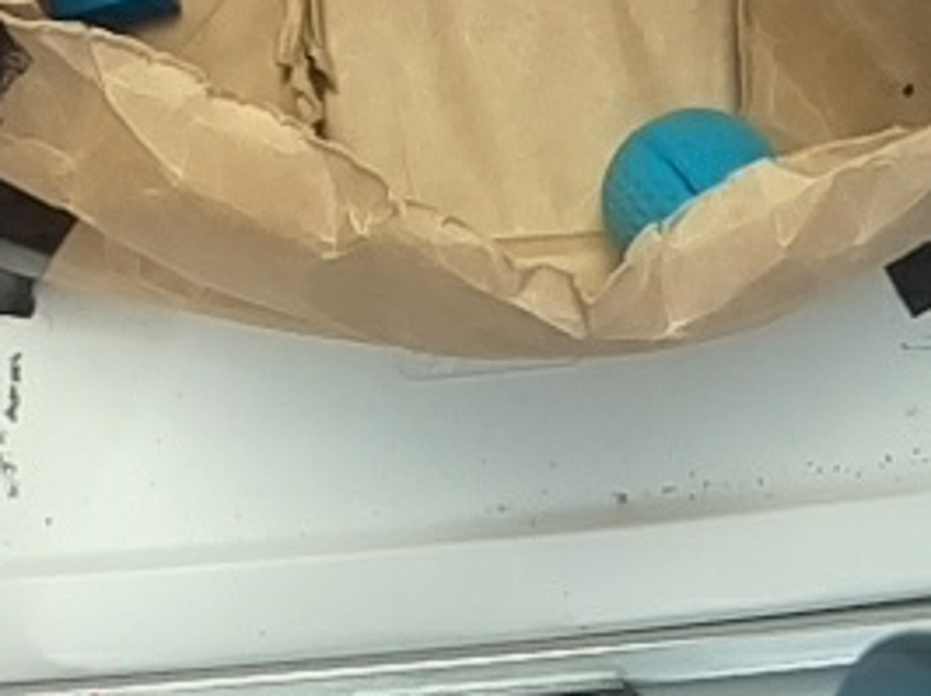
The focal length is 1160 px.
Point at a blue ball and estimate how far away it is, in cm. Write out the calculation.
Position in the image: (680, 152)
Edges: (602, 207), (741, 119)
Span in pixels = √((741 - 602)² + (207 - 119)²) = 165 px
True span ≈ 3.7 cm
Depth = focal length · true span / span in pixels = 1160 · 3.7 / 165 = 26.0 cm
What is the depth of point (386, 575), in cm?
28.1
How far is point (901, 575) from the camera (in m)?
0.28
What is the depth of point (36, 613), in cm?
28.2
